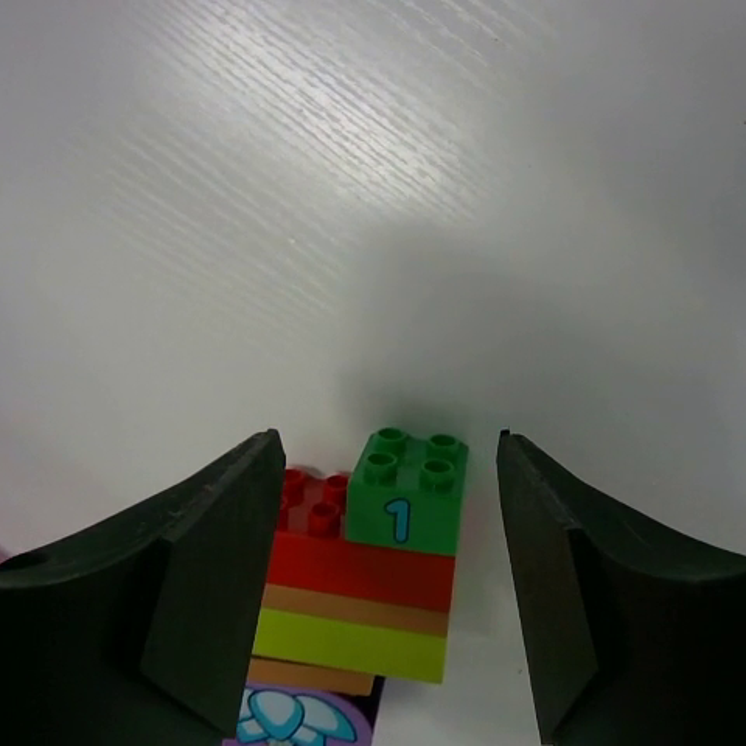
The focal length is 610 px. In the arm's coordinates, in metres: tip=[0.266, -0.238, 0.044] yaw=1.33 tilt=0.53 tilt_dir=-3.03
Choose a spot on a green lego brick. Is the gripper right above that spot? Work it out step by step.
Green lego brick: pixel (407, 481)
Where the gripper would land: (419, 385)
Error right in the image ~ 0.001 m
Error up in the image ~ -0.018 m
Image right, in the arm's axes = (cos(yaw), sin(yaw)) = (cos(1.33), sin(1.33)) = (0.238, 0.971)
Image up, in the arm's axes = (-sin(yaw), cos(yaw)) = (-0.971, 0.238)
Move = error right * image right + error up * image up = 0.001 * (0.238, 0.971) + (-0.018) * (-0.971, 0.238) = (0.018, -0.003) m
New position = tip + move = (0.266, -0.238) + (0.018, -0.003) = (0.284, -0.241) m
Length of the move = sqrt(0.018**2 + (-0.003)**2) = 0.018 m
Lined up (within 0.02 m)? 0.018 < 0.02, so yes
